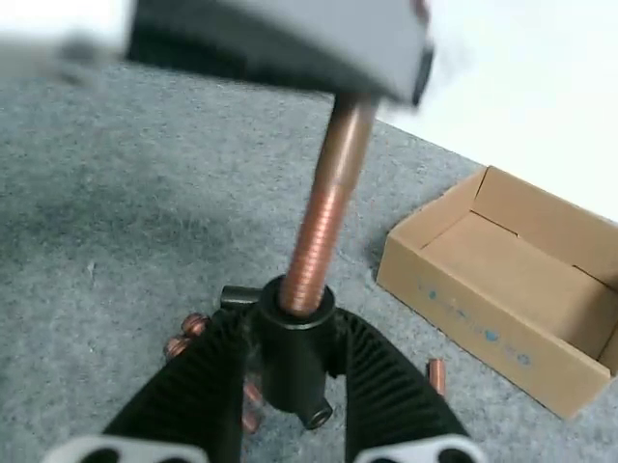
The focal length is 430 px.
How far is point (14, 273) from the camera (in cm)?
30.8
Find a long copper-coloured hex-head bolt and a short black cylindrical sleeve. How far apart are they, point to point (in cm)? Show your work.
Long copper-coloured hex-head bolt: at (333, 188), depth ≈ 10.0 cm
Short black cylindrical sleeve: at (292, 361), depth ≈ 11.1 cm
Difference across the image ≈ 4.4 cm
Depth difference = 11.1 - 10.0 = 1.1 cm
Straight-line distance = √(difference across the image² + depth difference²) = √(4.4² + 1.1²) = 4.5 cm
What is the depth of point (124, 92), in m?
0.538
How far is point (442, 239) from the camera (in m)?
0.380
